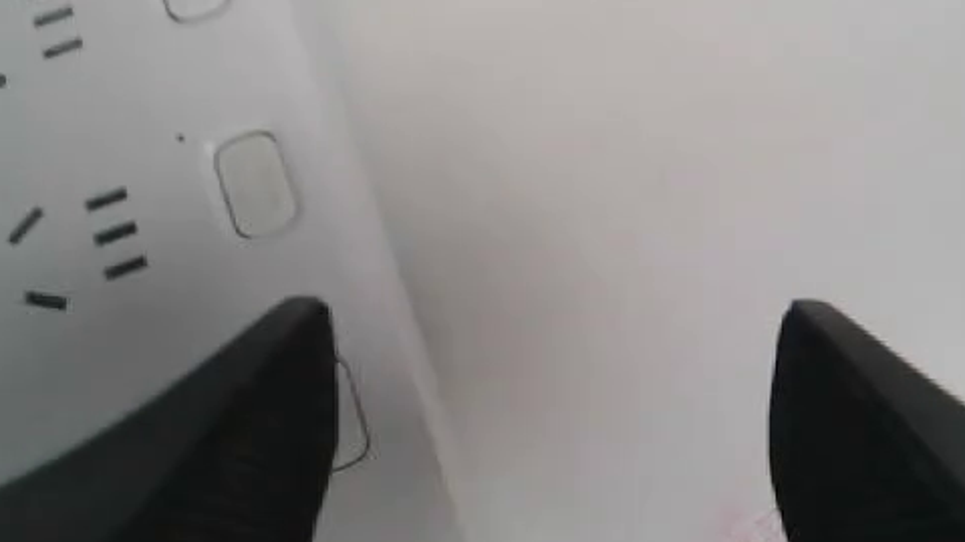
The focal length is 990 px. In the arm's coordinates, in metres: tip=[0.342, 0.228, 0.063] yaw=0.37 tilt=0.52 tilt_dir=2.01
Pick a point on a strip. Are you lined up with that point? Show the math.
Strip: at (25, 226)
Where the gripper would land: (554, 380)
Gap right in the picture ≈ -0.093 m
Gap up in the picture ≈ 0.026 m
Picture right, in the arm's axes = (cos(yaw), sin(yaw)) = (cos(0.37), sin(0.37)) = (0.932, 0.362)
Picture up, in the arm's axes = (-sin(yaw), cos(yaw)) = (-0.362, 0.932)
Move = gap right × picture right + gap up × picture up = -0.093 × (0.932, 0.362) + 0.026 × (-0.362, 0.932) = (-0.096, -0.009) m
Goal = tip + move = (0.342, 0.228) + (-0.096, -0.009) = (0.246, 0.219) m
Length of the move = √((-0.096)² + (-0.009)²) = 0.096 m
Lined up (within 0.02 m)? 0.096 ≥ 0.02, so no
